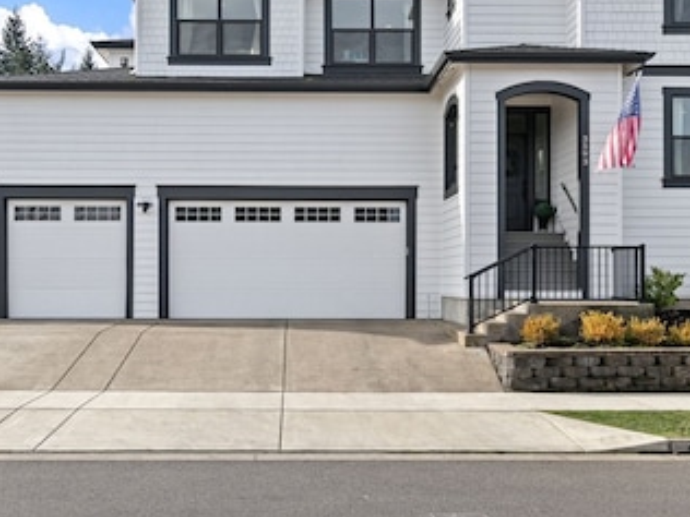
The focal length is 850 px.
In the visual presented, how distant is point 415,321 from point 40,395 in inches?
316

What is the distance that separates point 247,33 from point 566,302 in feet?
31.2

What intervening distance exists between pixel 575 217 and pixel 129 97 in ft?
30.5

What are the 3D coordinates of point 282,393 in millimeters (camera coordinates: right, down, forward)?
(-870, 1875, 11755)

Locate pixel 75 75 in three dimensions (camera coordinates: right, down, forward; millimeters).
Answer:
(-6043, -4103, 18851)

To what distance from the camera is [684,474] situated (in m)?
7.73

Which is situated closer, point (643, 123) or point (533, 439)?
point (533, 439)

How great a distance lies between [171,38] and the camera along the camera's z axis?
61.6ft

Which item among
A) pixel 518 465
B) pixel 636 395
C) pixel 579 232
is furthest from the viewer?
pixel 579 232

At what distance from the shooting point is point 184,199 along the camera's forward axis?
17621 mm

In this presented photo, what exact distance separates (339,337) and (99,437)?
682 cm

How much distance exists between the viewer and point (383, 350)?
560 inches

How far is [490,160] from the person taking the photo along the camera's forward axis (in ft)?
51.2

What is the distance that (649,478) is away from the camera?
7.54m

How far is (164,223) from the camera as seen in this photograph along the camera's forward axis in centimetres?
1755

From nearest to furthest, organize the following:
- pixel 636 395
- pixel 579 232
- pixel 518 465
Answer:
pixel 518 465 → pixel 636 395 → pixel 579 232

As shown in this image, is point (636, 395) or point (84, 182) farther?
point (84, 182)

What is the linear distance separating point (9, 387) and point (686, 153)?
43.9 feet

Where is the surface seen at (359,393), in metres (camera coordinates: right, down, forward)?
(0.19, 1.87, 11.81)

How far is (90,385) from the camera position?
478 inches

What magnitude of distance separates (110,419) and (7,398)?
7.34 feet

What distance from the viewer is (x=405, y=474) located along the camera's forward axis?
7.58m
